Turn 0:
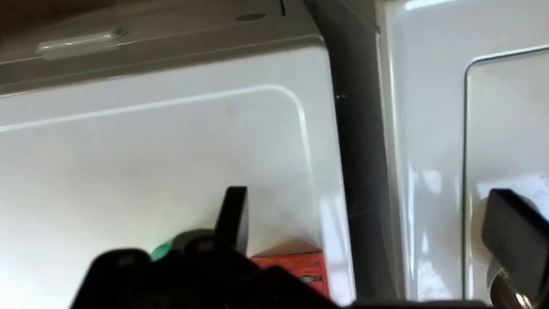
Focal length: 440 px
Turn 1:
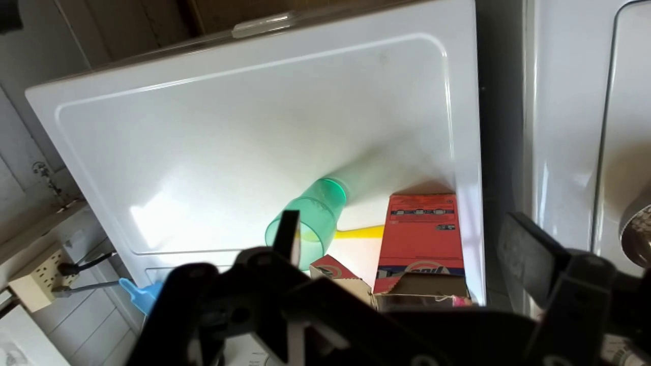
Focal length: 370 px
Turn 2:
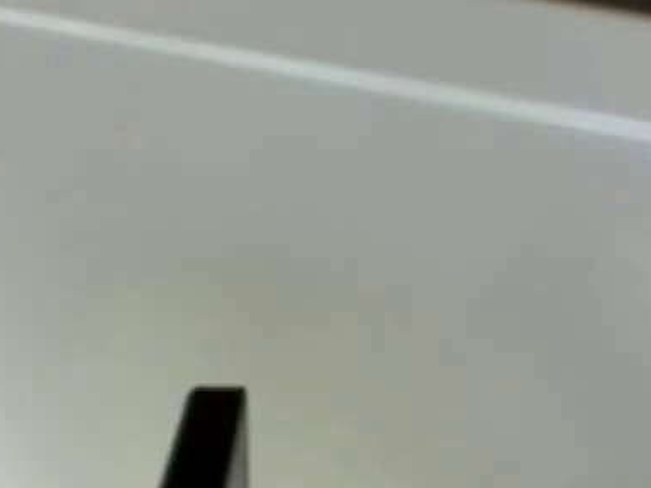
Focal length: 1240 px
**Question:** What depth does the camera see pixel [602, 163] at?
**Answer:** 41 centimeters

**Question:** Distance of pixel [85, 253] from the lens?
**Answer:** 43 centimeters

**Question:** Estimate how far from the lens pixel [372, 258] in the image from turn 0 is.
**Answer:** 78 centimeters

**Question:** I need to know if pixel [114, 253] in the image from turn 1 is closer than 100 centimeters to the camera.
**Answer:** Yes

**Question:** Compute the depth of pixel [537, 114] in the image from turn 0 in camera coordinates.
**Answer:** 51 centimeters

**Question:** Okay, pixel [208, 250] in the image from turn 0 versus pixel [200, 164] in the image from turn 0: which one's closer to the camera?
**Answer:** Pixel [208, 250] in the image from turn 0

